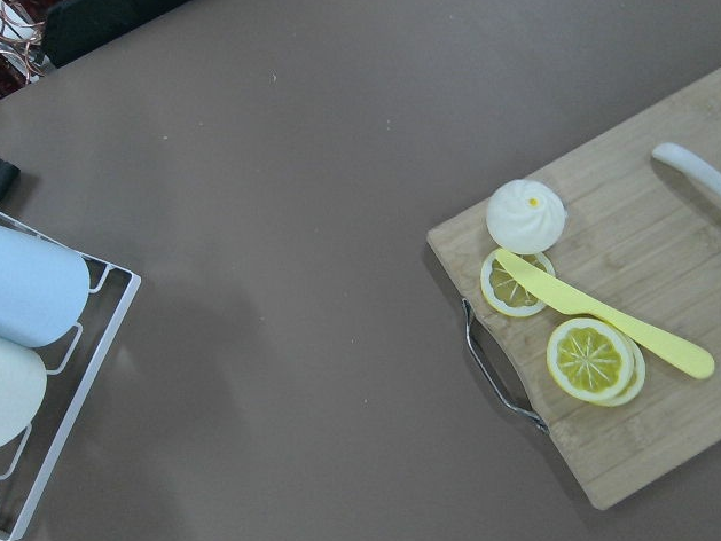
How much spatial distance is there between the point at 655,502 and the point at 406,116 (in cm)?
36.9

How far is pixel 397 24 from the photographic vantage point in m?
0.524

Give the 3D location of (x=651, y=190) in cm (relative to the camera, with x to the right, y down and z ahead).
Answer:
(23.9, -6.5, 43.7)

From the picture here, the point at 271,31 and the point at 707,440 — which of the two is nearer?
the point at 707,440

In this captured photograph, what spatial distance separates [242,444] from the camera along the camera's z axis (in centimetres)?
41.9

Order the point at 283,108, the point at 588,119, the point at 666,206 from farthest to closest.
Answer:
1. the point at 283,108
2. the point at 588,119
3. the point at 666,206

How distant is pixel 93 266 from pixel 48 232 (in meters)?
0.061

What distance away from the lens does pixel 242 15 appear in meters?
0.546

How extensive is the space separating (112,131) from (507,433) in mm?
453

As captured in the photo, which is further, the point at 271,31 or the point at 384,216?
the point at 271,31

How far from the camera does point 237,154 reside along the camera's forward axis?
49.8 cm

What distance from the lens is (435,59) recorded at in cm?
50.8

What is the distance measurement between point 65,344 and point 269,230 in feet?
0.655

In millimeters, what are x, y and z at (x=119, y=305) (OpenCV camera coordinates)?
(-209, 30, 463)

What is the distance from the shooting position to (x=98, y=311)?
18.27 inches

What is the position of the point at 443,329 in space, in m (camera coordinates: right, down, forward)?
(0.067, 0.048, 0.430)

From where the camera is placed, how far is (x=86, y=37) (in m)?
0.544

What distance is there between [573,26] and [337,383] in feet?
1.298

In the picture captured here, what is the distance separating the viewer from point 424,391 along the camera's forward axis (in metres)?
0.417

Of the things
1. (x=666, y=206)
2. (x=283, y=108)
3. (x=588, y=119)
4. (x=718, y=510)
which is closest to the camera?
(x=718, y=510)

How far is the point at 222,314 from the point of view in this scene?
452 mm

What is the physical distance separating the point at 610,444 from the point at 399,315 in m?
0.180
